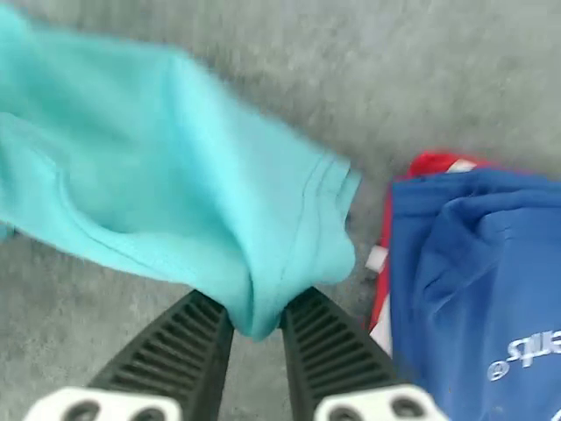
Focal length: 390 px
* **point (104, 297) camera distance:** 268 millimetres
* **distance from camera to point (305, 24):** 276 millimetres
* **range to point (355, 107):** 283 millimetres
